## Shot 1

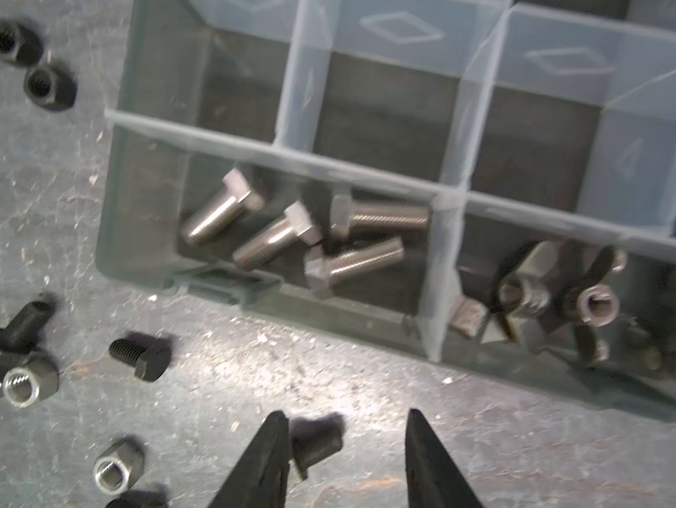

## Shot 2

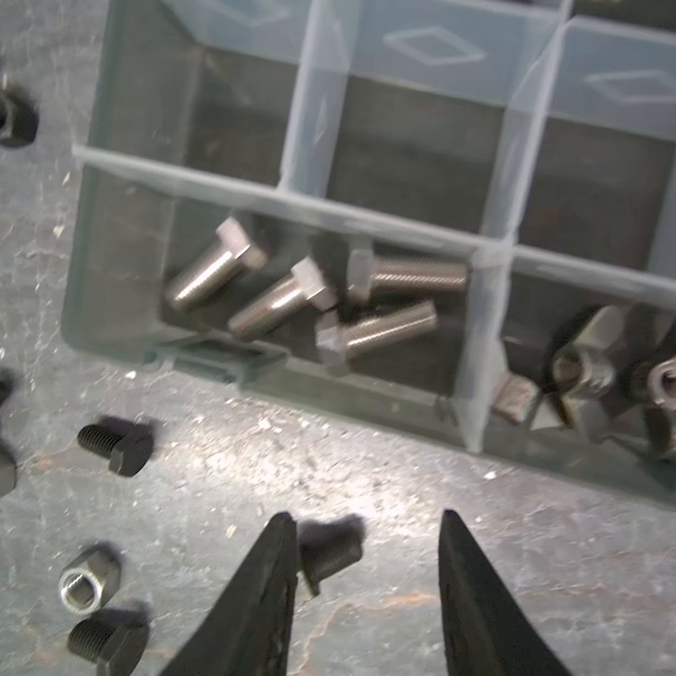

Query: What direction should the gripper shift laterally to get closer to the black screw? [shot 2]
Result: left
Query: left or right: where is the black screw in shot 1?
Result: left
